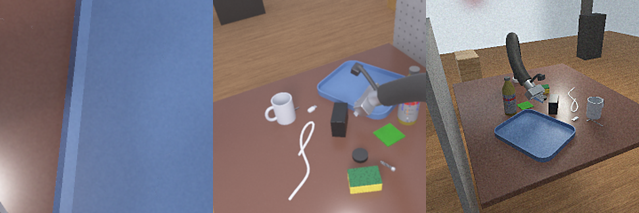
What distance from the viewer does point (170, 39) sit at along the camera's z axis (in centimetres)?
21.7

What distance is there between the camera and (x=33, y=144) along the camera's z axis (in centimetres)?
19.3

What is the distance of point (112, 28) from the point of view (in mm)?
211

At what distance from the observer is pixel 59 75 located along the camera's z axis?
203 millimetres

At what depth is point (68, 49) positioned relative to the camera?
0.678ft
